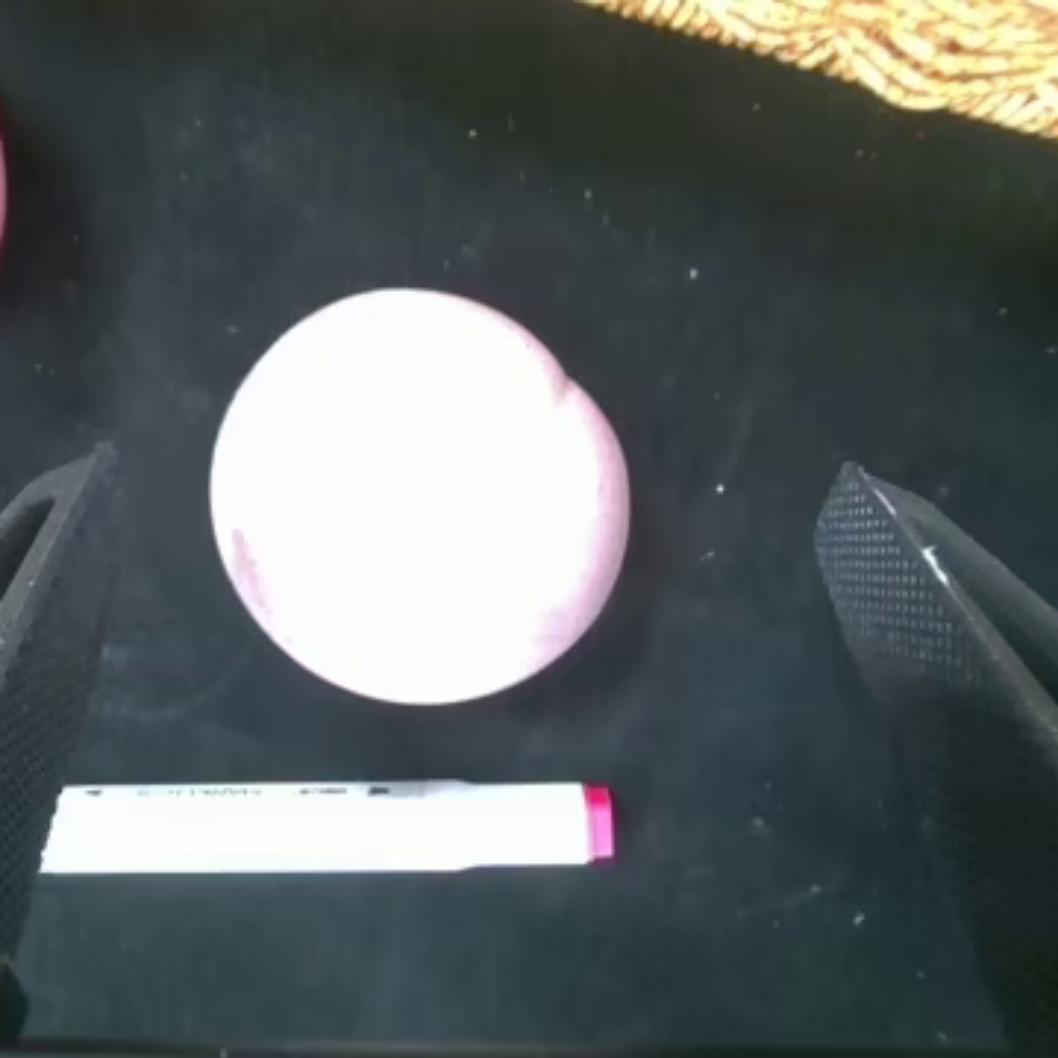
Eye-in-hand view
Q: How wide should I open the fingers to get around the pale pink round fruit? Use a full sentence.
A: The estimated width of the pale pink round fruit is 6.0 cm.
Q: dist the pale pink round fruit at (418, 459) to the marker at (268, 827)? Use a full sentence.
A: The distance from the pale pink round fruit at (418, 459) to the marker at (268, 827) is 8.9 cm.
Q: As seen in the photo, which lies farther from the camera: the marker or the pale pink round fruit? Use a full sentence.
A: In this photo, of the marker and the pale pink round fruit, the more distant one is the marker.
